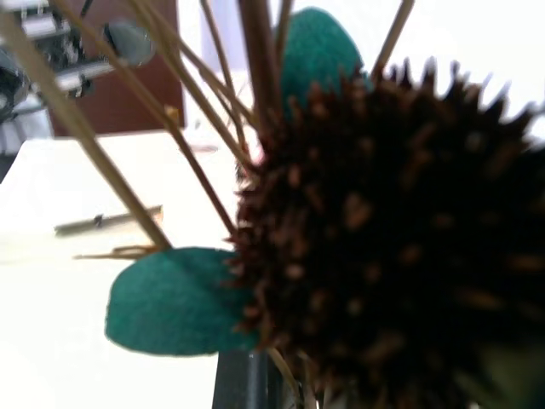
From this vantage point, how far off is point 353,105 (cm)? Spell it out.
six centimetres
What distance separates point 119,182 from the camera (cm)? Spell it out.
nine centimetres
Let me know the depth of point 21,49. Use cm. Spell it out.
seven centimetres
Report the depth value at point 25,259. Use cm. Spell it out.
thirty-five centimetres
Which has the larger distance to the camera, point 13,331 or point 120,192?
point 13,331
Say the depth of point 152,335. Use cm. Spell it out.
six centimetres
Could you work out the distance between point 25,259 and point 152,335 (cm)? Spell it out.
thirty-seven centimetres
